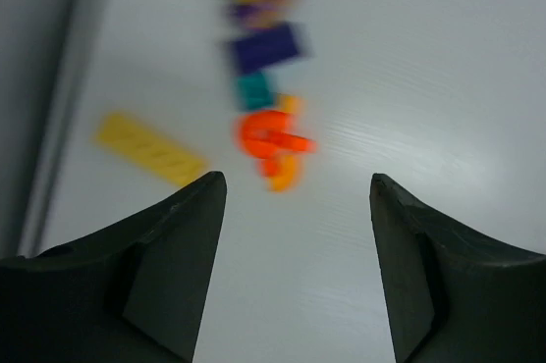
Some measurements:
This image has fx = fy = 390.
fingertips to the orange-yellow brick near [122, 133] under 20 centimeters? no
